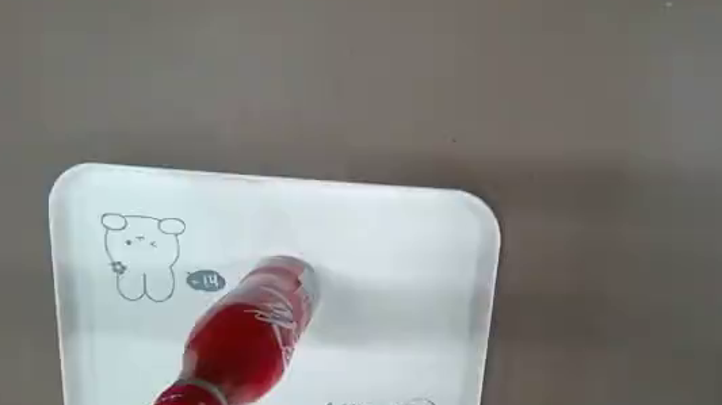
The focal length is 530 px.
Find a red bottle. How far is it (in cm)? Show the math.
Location: (241, 342)
Edges: (190, 335), (275, 383)
Size in pixels = sqrt((275 - 190)^2 + (383 - 335)^2) = 98 px
Real size: about 4.7 cm
Depth = focal length * real size / size in pixels = 530 * 4.7 / 98 = 25.4 cm
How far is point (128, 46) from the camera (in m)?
0.34
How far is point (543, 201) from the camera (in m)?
0.36
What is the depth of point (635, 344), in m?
0.38
